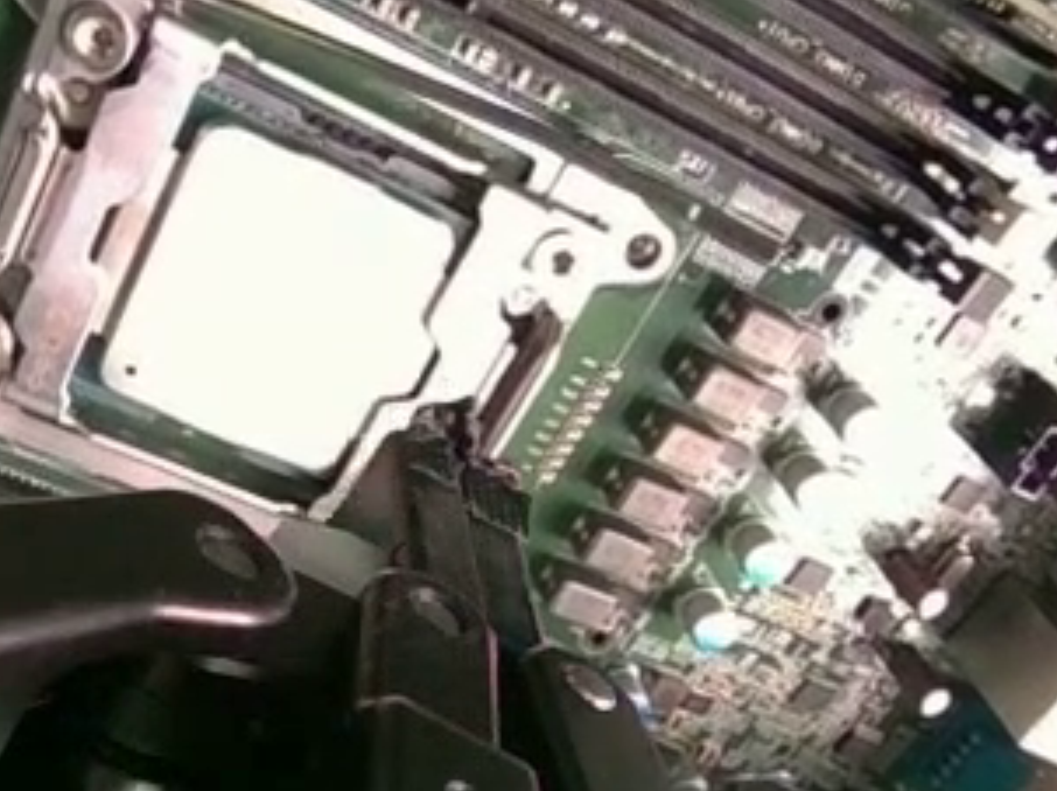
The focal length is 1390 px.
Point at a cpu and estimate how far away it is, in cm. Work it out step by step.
Location: (271, 295)
Endpoints: (152, 242), (419, 373)
Span in the image = sqrt((419 - 152)^2 + (373 - 242)^2) = 297 px
True span ≈ 4.2 cm
Distance from the camera = focal length * true span / span in the image = 1390 * 4.2 / 297 = 19.7 cm
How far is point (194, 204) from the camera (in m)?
0.185
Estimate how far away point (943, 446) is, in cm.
22.4
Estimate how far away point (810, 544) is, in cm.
23.3
